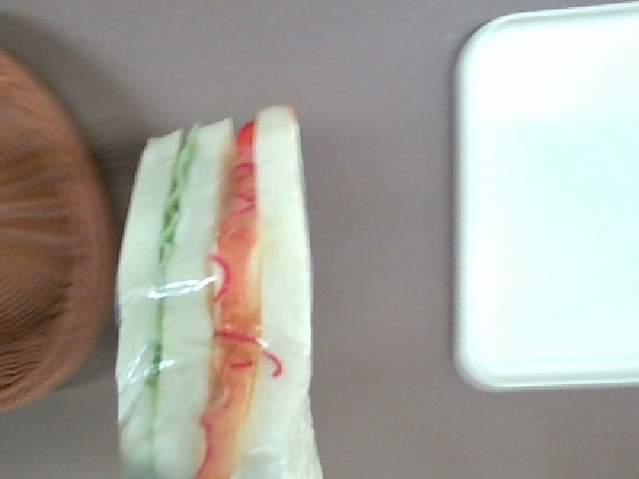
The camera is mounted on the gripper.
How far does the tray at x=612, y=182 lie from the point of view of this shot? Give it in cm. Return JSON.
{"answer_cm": 39.3}
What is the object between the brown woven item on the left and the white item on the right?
A wrapped sandwich
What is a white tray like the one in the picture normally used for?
Holding or carrying items
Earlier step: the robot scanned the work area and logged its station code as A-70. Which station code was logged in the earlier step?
The station code logged was A-70.
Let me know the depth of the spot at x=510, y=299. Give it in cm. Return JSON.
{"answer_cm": 42.1}
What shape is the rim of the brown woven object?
Its visible rim is curved, as if it were round.
